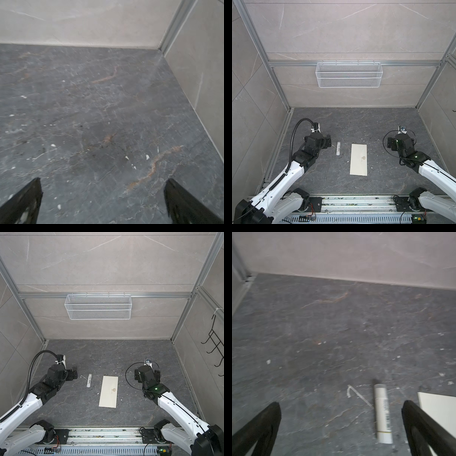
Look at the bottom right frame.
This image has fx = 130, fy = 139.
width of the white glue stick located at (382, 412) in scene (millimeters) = 28
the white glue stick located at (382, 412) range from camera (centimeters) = 25.0
